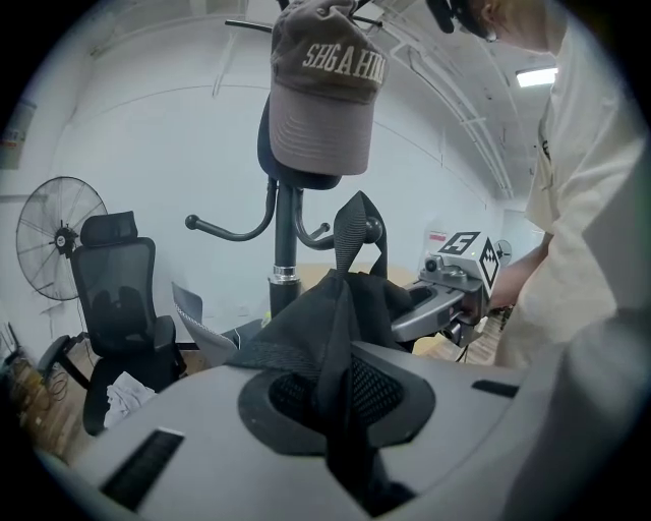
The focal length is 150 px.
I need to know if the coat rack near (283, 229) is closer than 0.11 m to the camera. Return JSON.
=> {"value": false}
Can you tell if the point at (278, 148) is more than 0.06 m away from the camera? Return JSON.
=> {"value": true}
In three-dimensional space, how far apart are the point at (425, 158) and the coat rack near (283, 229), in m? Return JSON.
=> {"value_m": 2.170}
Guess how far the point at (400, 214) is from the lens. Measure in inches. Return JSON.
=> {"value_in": 59.5}
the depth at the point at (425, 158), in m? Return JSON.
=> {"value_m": 1.461}
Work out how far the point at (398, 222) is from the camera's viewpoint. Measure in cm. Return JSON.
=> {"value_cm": 152.6}
